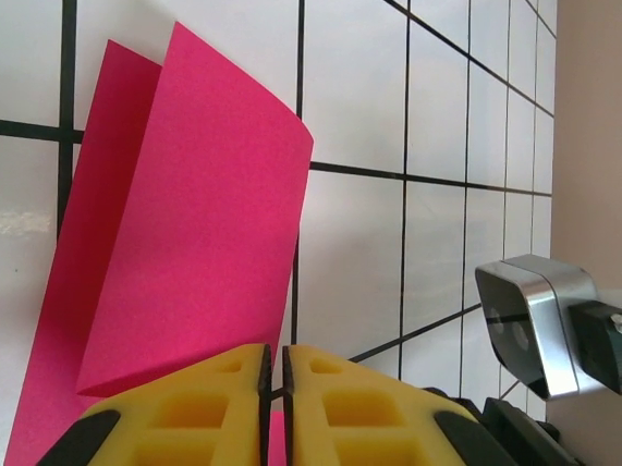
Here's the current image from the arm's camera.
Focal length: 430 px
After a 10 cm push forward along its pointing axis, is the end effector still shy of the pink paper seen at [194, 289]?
Nope
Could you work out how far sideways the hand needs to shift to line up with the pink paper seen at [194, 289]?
Left 2.9 cm
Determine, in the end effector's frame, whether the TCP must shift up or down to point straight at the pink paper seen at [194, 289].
Down
